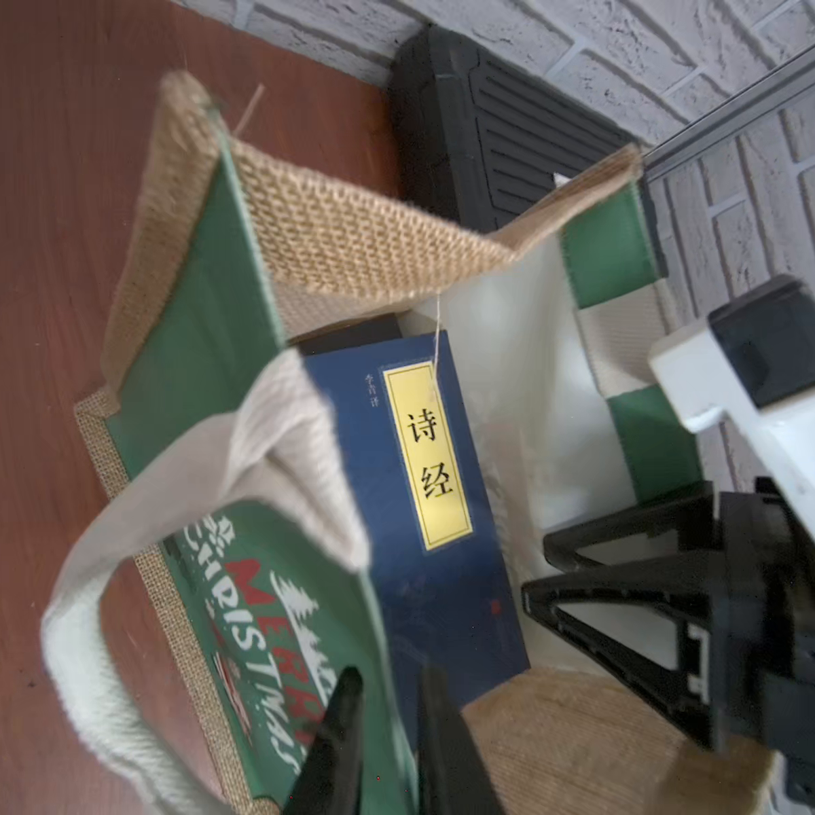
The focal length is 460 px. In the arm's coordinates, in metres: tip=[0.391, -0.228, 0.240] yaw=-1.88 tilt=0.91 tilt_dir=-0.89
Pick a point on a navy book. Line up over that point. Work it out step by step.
Navy book: pixel (437, 572)
Spot straight below the gripper: (298, 636)
Error right in the image ≈ 0.111 m
Error up in the image ≈ 0.009 m
Image right, in the arm's axes = (cos(yaw), sin(yaw)) = (cos(-1.88), sin(-1.88)) = (-0.304, -0.953)
Image up, in the arm's axes = (-sin(yaw), cos(yaw)) = (0.953, -0.304)
Move = error right × image right + error up × image up = 0.111 × (-0.304, -0.953) + 0.009 × (0.953, -0.304) = (-0.025, -0.109) m
Target = tip + move = (0.391, -0.228) + (-0.025, -0.109) = (0.366, -0.337) m
Length of the move = √((-0.025)² + (-0.109)²) = 0.112 m
Already lined up (within 0.02 m)? 0.112 ≥ 0.02, so no
